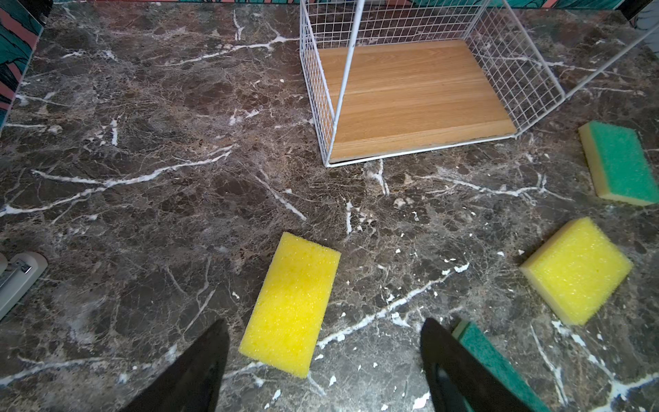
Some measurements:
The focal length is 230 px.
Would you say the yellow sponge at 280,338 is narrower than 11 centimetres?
Yes.

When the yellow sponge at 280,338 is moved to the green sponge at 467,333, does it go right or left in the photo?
Right.

